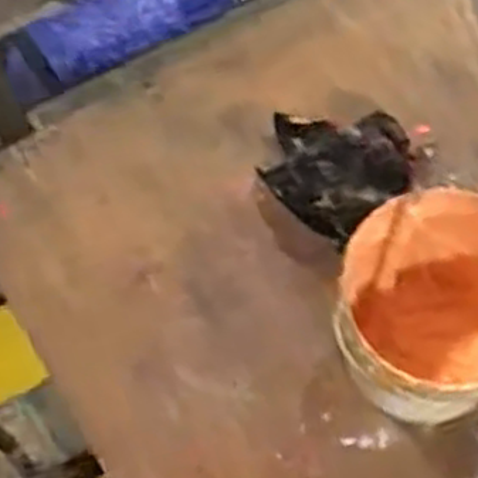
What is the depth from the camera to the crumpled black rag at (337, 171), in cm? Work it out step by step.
Edge pixels: (258, 177), (415, 177)
Actual span across the view ≈ 11.6 cm
Apparent span = 415 - 258 = 157 px
Focal length ≈ 950 px
Distance = focal length · actual span / apparent span = 950 · 11.6 / 157 = 70.2 cm
